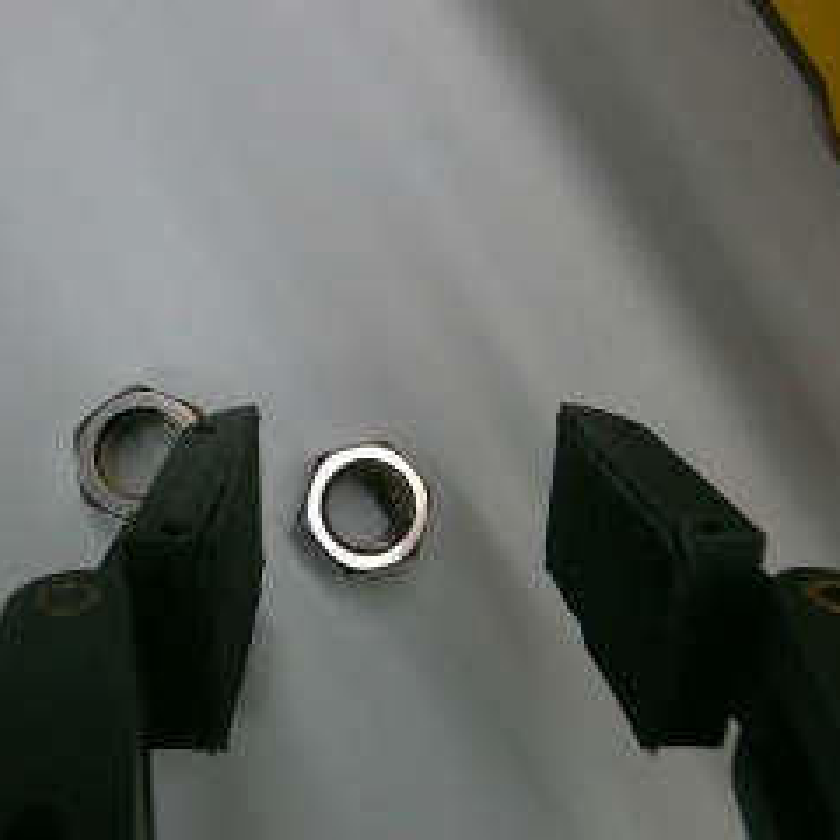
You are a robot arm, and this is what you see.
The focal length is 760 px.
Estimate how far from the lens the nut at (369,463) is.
The nut at (369,463) lies at roughly 12.9cm from the camera.
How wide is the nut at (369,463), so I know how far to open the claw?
The nut at (369,463) is approximately 2.2cm in width.
